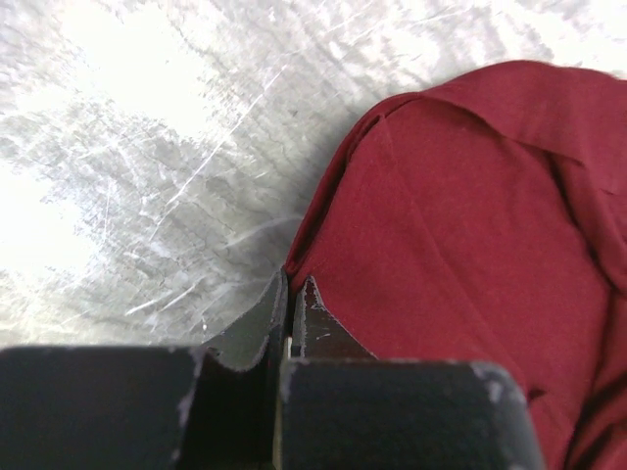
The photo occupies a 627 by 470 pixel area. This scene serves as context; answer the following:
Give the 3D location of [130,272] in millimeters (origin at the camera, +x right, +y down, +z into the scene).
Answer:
(-87, 17, 184)

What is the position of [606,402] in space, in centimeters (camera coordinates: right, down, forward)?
(25.6, 14.4, 33.0)

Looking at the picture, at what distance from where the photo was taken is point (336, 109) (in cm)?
20.5

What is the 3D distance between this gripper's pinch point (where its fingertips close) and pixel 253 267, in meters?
0.064

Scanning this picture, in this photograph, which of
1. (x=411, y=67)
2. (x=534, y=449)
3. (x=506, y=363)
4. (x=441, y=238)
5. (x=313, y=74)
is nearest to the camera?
(x=534, y=449)

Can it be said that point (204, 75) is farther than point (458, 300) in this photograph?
No

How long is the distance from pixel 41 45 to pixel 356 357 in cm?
18.5

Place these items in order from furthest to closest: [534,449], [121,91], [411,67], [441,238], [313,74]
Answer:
1. [441,238]
2. [411,67]
3. [313,74]
4. [121,91]
5. [534,449]

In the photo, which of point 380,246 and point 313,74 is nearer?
point 313,74

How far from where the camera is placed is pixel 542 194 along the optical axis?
0.264 meters

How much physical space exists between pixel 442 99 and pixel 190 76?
0.136 meters

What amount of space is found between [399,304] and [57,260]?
18.1cm

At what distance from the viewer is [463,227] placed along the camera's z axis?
245 mm

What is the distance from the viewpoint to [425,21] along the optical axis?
0.700 ft

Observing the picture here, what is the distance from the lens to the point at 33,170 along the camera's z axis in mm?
160

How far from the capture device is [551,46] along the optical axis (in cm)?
25.3

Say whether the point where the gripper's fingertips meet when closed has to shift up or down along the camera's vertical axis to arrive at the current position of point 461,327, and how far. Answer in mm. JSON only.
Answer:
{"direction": "down", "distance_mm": 43}

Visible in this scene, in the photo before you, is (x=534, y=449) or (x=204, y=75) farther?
(x=204, y=75)

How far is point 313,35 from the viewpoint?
0.629ft

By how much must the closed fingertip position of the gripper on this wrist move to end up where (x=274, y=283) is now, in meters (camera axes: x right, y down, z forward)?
(-0.007, -0.002, -0.018)

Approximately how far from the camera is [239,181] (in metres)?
0.194

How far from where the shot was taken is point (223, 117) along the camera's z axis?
184 mm

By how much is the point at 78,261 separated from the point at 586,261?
34.2 cm

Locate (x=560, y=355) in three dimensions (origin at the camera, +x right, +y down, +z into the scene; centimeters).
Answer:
(20.0, 9.5, 30.4)

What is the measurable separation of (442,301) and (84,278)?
0.203 meters

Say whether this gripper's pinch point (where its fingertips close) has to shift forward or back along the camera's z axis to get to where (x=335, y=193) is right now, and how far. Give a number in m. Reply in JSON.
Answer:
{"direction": "forward", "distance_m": 0.043}

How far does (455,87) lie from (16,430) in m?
0.242
